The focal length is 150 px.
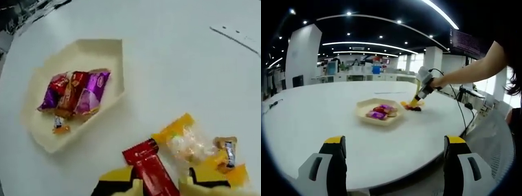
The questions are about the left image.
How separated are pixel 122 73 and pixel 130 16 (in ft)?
0.842

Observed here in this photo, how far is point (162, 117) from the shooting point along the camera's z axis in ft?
0.556

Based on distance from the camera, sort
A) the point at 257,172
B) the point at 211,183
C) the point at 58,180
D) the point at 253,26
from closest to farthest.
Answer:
the point at 211,183 → the point at 257,172 → the point at 58,180 → the point at 253,26

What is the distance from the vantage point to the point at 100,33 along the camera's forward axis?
1.091ft

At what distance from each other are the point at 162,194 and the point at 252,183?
102 millimetres

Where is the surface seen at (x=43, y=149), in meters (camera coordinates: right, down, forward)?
(-0.139, 0.075, 0.185)

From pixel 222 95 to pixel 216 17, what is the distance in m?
0.261

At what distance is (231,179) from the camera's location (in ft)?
0.310

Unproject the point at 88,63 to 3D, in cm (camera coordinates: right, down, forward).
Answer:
(-7.9, -6.3, 25.7)

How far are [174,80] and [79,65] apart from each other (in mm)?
178

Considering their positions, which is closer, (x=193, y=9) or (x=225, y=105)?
(x=225, y=105)

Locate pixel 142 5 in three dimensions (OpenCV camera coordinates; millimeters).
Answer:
(22, -294, 396)

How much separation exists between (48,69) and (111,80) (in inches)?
6.02

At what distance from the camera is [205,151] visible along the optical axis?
0.119m

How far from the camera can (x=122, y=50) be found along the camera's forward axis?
0.673 ft

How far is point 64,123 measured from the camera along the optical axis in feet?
0.600

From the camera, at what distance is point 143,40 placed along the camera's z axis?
0.880 feet

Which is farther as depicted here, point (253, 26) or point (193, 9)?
point (193, 9)

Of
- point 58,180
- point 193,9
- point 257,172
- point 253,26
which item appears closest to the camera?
point 257,172

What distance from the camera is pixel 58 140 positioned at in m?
0.178

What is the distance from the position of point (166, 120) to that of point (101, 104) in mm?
90

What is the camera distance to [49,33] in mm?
470

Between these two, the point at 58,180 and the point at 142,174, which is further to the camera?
the point at 58,180
